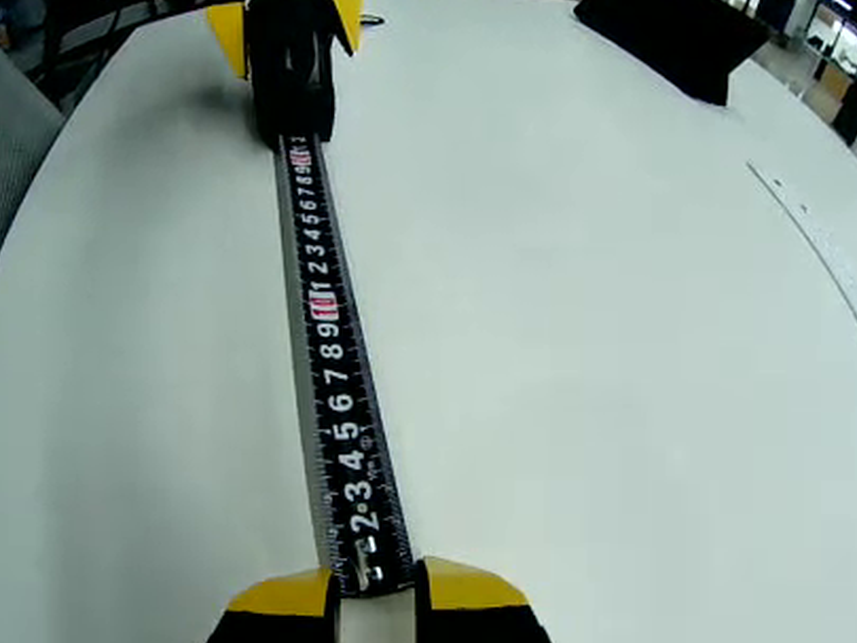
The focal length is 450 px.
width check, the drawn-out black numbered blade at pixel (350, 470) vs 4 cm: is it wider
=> nope
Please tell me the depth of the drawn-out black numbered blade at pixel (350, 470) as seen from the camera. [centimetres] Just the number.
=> 13.6
